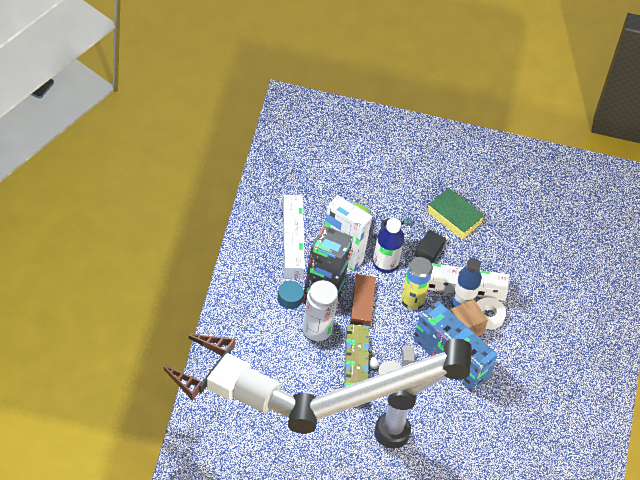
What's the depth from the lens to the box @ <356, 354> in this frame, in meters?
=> 4.27m
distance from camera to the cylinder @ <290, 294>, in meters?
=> 4.36m
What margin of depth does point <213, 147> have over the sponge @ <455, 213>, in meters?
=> 0.93m
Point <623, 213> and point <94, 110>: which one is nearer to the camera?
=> point <623, 213>
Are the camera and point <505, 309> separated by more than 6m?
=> no
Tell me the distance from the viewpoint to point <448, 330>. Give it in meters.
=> 4.26m
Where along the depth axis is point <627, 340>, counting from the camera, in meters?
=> 4.41m
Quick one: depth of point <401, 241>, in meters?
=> 4.37m
